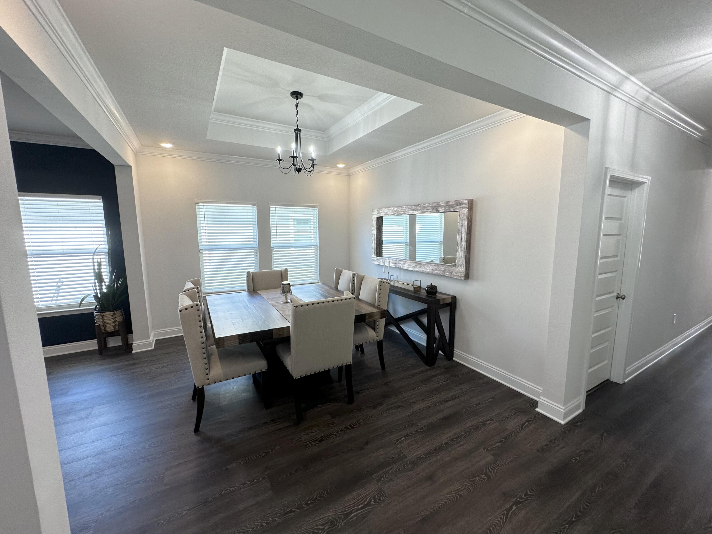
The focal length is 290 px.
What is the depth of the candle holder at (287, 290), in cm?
338.3
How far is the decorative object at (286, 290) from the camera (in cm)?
338.3
